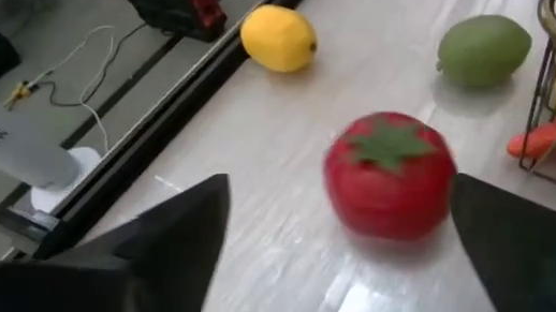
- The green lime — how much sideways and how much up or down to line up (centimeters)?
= right 10.6, up 2.9
